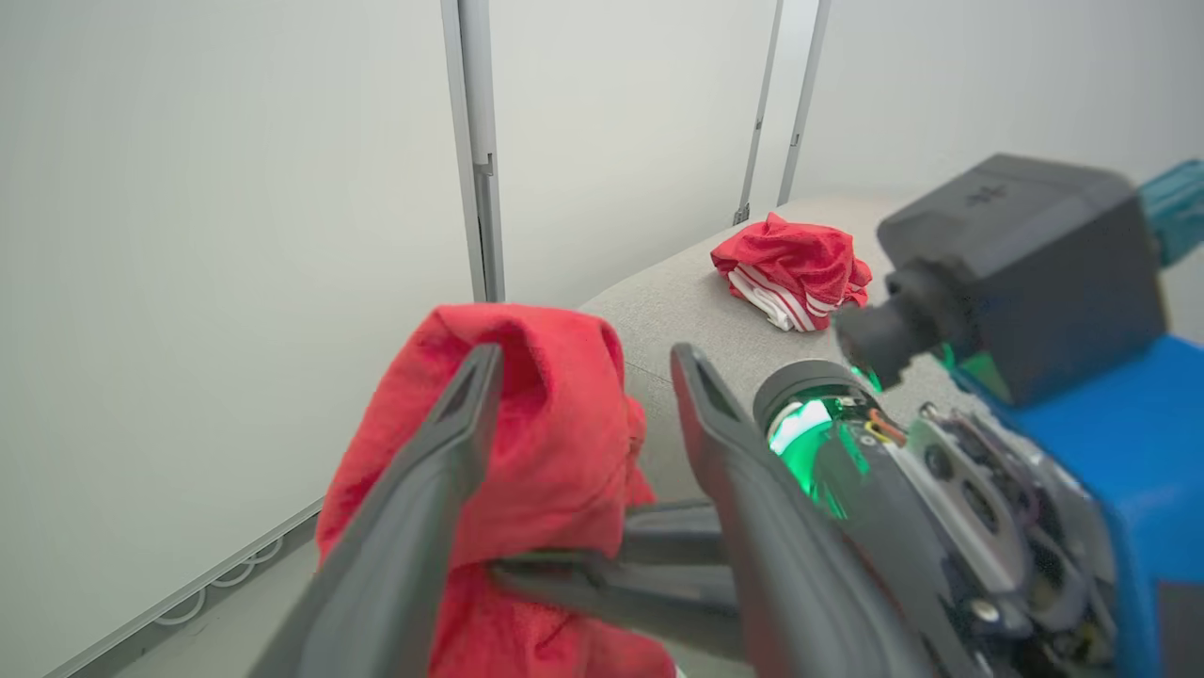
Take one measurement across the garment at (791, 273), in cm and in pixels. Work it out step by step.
Real size ≈ 13.3 cm
Opposite edges: (746, 300), (851, 238)
Size in pixels = sqrt((851 - 746)^2 + (300 - 238)^2) = 122 px
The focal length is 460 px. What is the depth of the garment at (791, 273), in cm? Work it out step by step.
Distance = focal length * real size / size in pixels = 460 * 13.3 / 122 = 50.1 cm
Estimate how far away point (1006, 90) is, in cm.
101.2
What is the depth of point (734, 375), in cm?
46.9
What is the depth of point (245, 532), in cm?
58.2
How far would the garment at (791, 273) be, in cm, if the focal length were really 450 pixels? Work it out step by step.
Distance = focal length * real size / size in pixels = 450 * 13.3 / 122 = 49.1 cm
